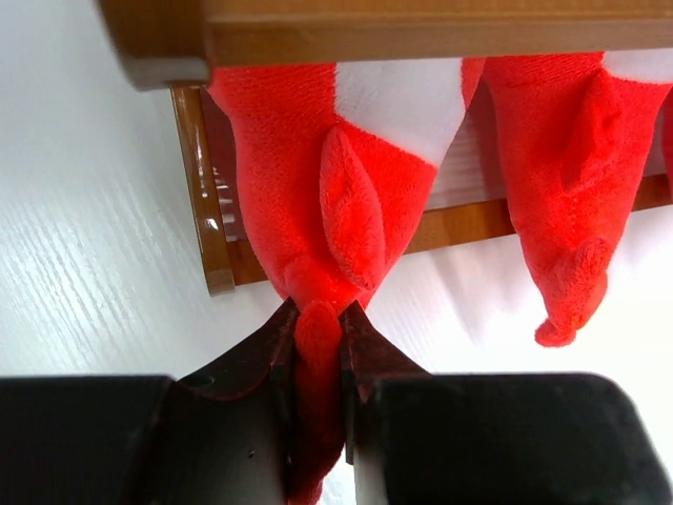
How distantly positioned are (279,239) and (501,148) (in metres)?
0.134

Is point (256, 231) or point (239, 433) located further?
point (256, 231)

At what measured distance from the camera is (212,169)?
17.3 cm

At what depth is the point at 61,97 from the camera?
186 mm

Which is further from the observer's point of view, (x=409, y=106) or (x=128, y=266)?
(x=128, y=266)

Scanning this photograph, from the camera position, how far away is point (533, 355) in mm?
256

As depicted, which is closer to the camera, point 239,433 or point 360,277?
point 239,433

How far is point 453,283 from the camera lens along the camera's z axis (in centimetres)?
24.0

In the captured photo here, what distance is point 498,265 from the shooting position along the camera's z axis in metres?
0.249

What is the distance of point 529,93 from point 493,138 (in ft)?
0.236

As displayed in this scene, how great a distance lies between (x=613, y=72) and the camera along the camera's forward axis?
15.0 centimetres

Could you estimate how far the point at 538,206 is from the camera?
18.5cm

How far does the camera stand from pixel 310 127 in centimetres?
11.3

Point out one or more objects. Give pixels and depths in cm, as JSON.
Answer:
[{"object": "white table", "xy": [95, 242], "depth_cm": 19.0}]

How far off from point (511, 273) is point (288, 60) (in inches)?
8.89

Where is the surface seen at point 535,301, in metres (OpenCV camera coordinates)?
(0.123, 0.027, 0.256)

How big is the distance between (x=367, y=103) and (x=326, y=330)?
0.063m

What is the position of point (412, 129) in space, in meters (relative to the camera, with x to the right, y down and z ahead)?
(0.022, -0.039, 0.124)
